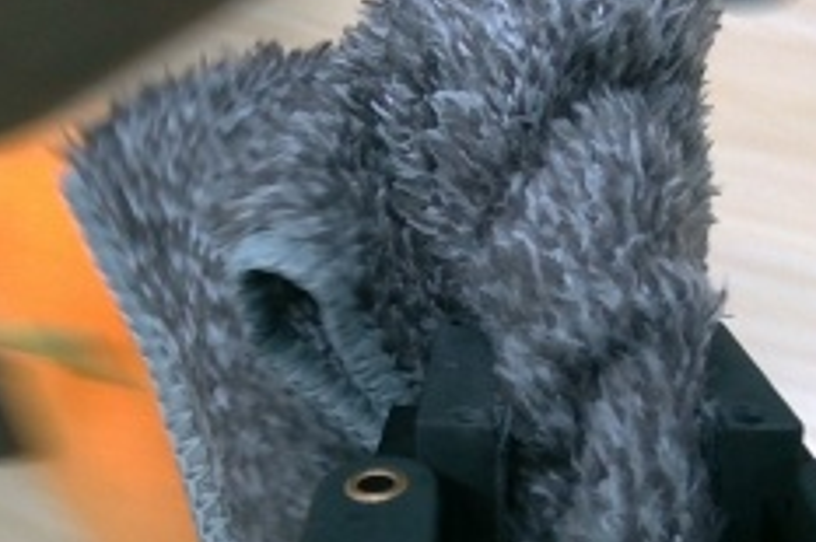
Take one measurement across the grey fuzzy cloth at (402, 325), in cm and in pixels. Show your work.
True size ≈ 6.9 cm
Edge pixels: (140, 342), (717, 306)
Size in the image = √((717 − 140)² + (342 − 306)²) = 578 px
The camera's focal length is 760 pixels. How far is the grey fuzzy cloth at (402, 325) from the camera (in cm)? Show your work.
Distance from the camera = focal length × true size / size in the image = 760 × 6.9 / 578 = 9.1 cm
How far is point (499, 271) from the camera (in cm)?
8.0
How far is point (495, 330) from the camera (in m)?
0.080
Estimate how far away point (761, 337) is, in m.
0.227
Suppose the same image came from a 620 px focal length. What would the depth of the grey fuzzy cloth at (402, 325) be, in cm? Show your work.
Distance from the camera = focal length × true size / size in the image = 620 × 6.9 / 578 = 7.4 cm
